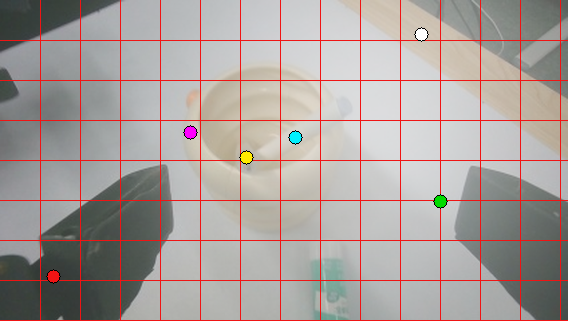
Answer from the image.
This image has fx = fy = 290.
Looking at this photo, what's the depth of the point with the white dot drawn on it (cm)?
37.2 cm, roughly.
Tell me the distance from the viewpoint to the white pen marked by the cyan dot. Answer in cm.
17.2 cm, roughly.
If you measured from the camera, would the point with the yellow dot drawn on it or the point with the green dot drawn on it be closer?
The point with the yellow dot drawn on it, it seems.
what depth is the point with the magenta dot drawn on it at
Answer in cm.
The camera is 17.5 cm from the point with the magenta dot drawn on it.
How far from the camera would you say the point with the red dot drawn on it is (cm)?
I'd say 5.6 cm.
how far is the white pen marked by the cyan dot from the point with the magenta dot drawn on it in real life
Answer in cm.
~6.3 cm
